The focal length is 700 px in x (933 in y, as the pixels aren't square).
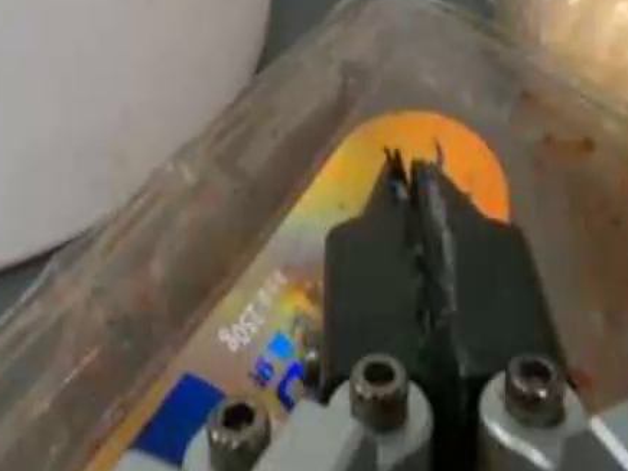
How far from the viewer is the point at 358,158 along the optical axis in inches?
5.68

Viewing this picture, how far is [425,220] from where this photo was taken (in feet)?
0.388

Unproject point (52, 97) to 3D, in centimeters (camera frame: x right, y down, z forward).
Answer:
(-5.6, -2.3, 15.3)

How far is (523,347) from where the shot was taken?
9.4 cm

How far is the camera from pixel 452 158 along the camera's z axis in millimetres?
147

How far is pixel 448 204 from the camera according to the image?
0.118m

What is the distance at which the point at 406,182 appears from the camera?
0.434 ft

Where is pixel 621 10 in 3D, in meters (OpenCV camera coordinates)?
(0.080, -0.044, 0.178)

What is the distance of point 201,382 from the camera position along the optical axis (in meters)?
0.117

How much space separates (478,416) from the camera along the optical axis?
88mm

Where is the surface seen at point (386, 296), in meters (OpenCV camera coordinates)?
(0.011, 0.007, 0.106)

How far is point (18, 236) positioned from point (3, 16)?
4.8 centimetres

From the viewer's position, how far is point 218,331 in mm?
121
